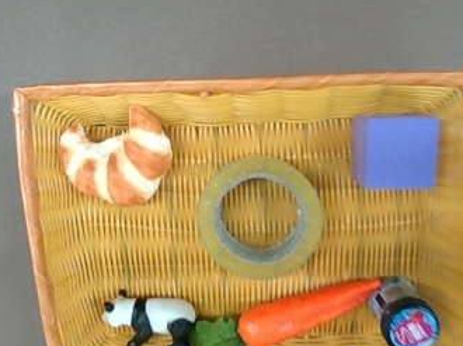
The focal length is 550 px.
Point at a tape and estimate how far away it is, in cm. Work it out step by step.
Position in the image: (274, 261)
Opposite edges: (197, 217), (321, 217)
Apparent size = 321 − 197 = 124 px
Real size ≈ 11.0 cm
Distance from the camera = focal length × real size / apparent size = 550 × 11.0 / 124 = 48.8 cm
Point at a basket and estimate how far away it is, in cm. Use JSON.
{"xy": [93, 250], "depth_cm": 53.0}
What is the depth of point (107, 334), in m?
0.54
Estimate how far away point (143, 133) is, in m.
0.47
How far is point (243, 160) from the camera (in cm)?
47.4
